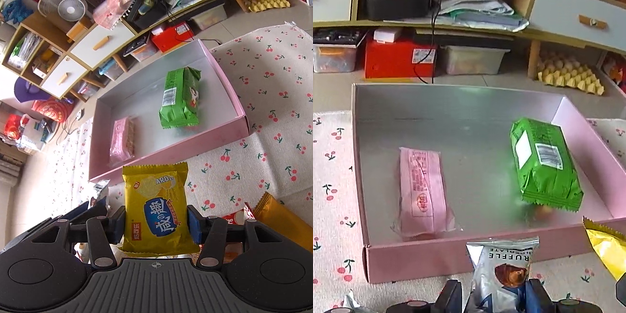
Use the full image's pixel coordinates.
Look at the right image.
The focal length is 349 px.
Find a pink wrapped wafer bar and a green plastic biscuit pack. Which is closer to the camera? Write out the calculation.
Pink wrapped wafer bar: at (423, 193), depth ≈ 25.6 cm
Green plastic biscuit pack: at (544, 165), depth ≈ 29.3 cm
Comparison: 25.6 < 29.3
Closer to the camera: pink wrapped wafer bar
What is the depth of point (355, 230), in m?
0.253
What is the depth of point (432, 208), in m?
0.250
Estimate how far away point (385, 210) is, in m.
0.271
